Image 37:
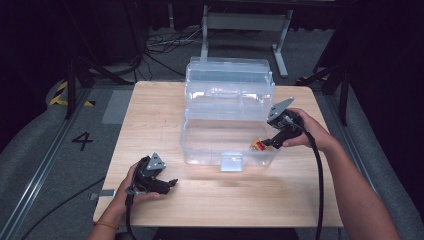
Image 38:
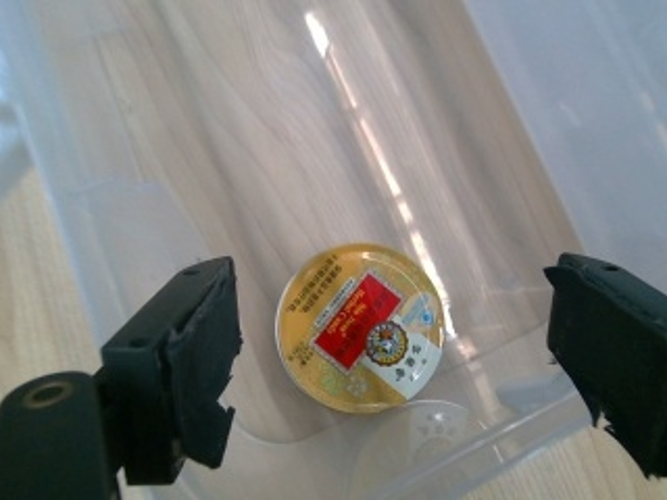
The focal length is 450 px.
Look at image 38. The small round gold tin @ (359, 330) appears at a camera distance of 18.5 cm.
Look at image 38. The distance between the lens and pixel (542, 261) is 22.7 cm.
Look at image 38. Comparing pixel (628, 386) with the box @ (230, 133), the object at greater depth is the box @ (230, 133).
